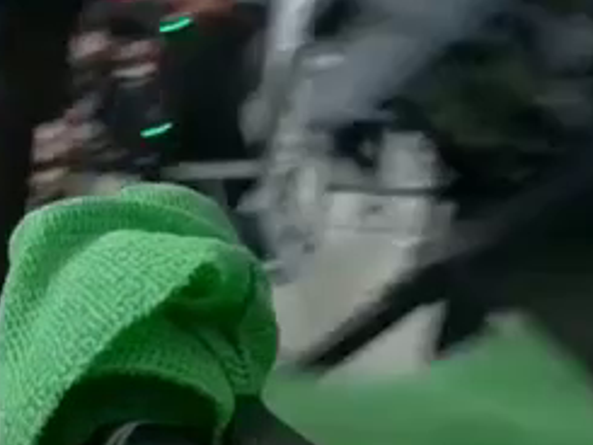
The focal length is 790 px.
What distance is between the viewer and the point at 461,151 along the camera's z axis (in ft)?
0.701

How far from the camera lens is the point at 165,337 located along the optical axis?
99 mm

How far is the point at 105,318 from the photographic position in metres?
0.096

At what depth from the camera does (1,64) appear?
0.484 metres

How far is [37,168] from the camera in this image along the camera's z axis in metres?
0.518

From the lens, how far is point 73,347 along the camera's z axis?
0.308ft

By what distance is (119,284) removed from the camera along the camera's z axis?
3.92 inches

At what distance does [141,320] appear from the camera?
97mm
